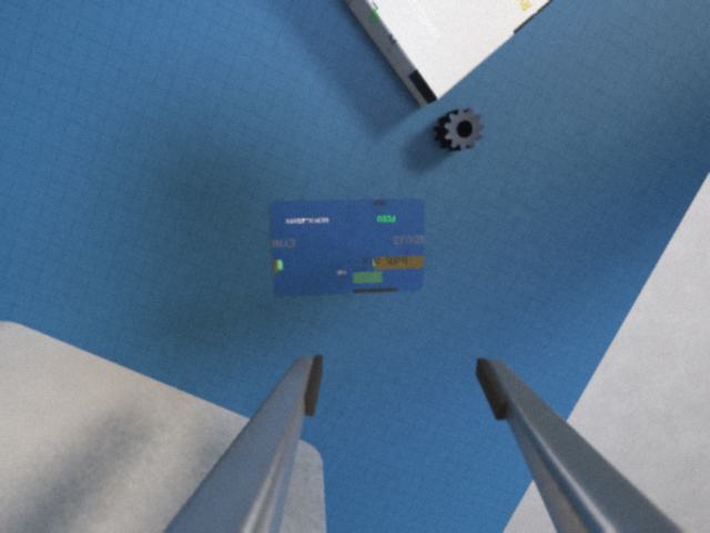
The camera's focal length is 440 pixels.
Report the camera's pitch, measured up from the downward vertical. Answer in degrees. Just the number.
15
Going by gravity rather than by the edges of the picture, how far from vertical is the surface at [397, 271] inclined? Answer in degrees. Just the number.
90
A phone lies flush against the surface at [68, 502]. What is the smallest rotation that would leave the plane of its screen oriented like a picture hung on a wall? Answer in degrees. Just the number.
0
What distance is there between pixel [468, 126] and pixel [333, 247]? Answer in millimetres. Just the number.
96
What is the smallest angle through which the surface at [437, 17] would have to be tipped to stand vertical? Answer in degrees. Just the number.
90
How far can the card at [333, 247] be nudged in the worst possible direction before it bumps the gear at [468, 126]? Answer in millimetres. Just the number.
29
